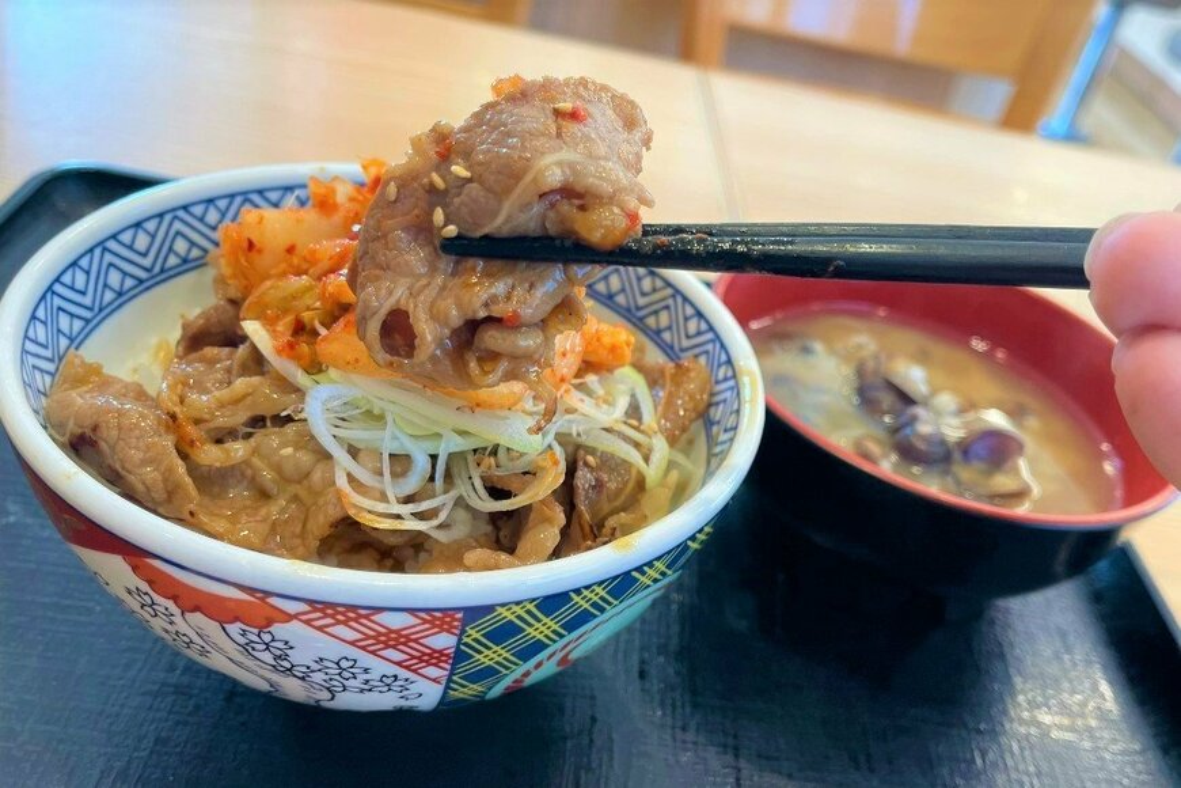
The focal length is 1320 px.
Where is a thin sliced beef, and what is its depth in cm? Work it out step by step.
Pixel: (496, 200)
Edge pixels: (387, 366), (610, 88)
Apparent span = sqrt((610 - 387)^2 + (366 - 88)^2) = 356 px
True span: about 6.5 cm
Distance = focal length * true span / apparent span = 1320 * 6.5 / 356 = 24.1 cm
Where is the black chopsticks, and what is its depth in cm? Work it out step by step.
Pixel: (832, 252)
Edge pixels: (441, 246), (1082, 257)
Apparent span = sqrt((1082 - 441)^2 + (257 - 246)^2) = 641 px
True span: about 12.4 cm
Distance = focal length * true span / apparent span = 1320 * 12.4 / 641 = 25.5 cm
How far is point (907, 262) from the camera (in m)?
0.253
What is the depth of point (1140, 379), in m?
0.222
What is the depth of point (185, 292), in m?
0.329
